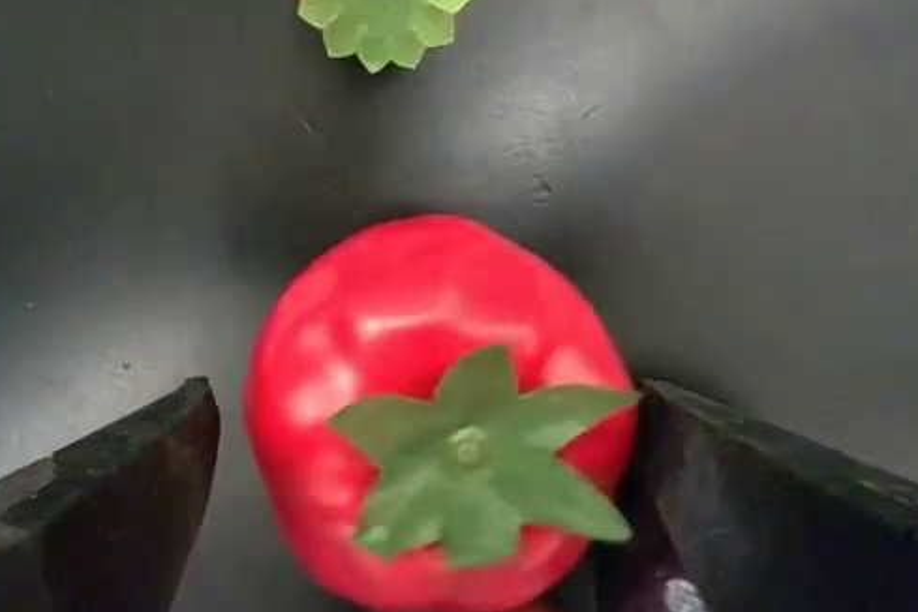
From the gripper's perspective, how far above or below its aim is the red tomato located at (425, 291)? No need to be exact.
up 2 cm
